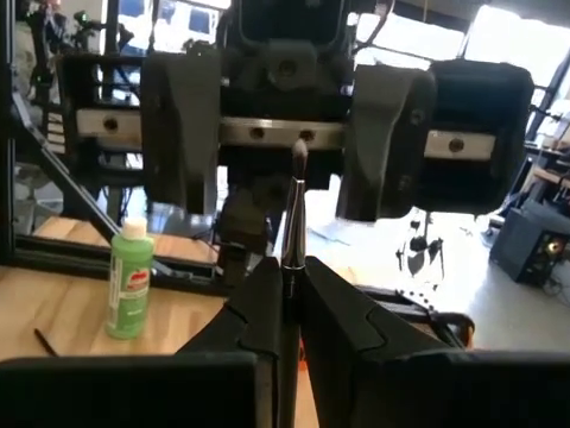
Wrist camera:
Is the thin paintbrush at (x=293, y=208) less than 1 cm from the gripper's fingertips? no
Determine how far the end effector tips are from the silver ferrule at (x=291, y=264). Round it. about 1 cm
